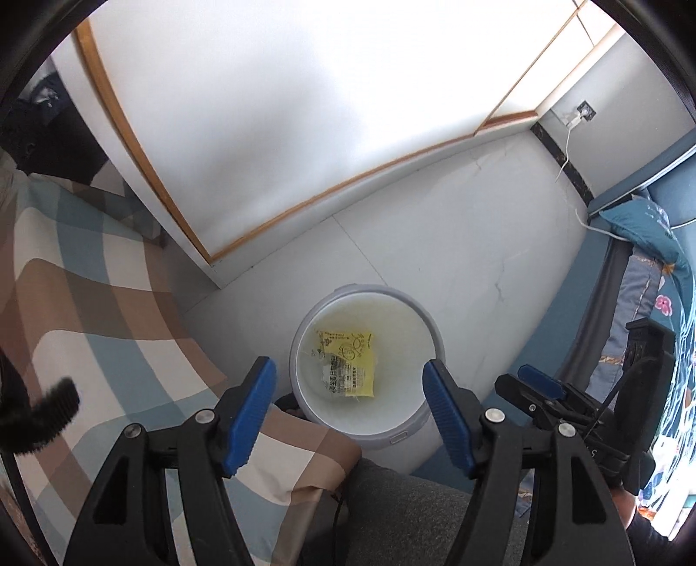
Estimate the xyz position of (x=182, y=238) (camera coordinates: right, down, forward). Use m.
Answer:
(-0.216, -0.077, 0.296)

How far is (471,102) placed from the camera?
1.415 feet

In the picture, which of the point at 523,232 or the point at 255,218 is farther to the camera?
the point at 523,232

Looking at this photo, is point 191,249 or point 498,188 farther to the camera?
point 498,188

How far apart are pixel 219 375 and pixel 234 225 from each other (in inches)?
8.86

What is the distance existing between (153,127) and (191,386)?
0.748 feet

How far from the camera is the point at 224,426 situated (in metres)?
0.07

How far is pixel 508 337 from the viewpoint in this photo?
626mm

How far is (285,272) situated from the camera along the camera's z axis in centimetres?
55.3

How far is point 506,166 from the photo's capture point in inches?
31.40

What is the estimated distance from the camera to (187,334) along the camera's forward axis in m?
0.27

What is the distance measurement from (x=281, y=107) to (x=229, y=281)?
37.8cm

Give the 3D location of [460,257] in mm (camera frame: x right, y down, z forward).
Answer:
(292, -101, 645)

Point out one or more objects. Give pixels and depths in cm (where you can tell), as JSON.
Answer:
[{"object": "white cable", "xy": [567, 143]}, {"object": "yellow printed wrapper", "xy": [348, 361], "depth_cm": 48.5}, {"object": "plaid-covered bed", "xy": [108, 304]}]

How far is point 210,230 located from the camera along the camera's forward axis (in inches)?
13.32

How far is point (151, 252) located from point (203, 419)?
0.29 metres

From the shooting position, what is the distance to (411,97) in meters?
0.33

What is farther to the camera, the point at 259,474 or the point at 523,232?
the point at 523,232
